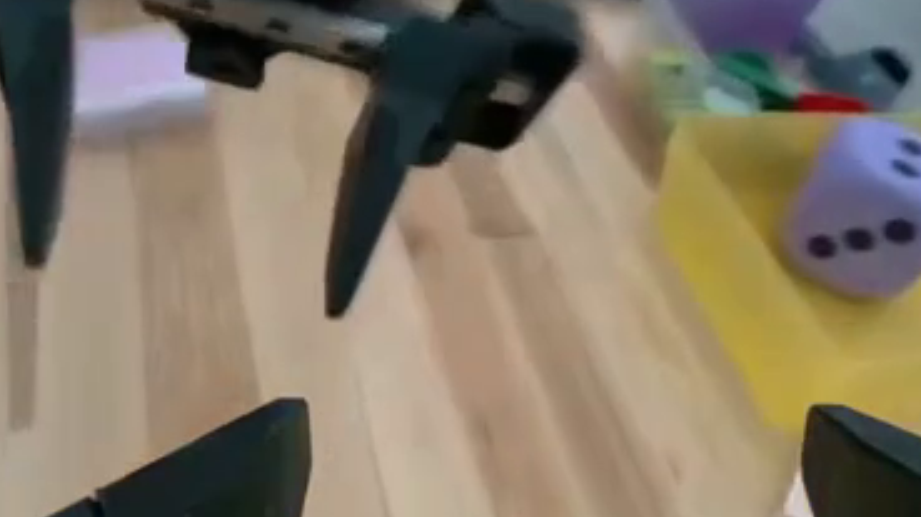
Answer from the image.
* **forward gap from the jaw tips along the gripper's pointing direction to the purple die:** 339 mm
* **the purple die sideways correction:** 205 mm to the right
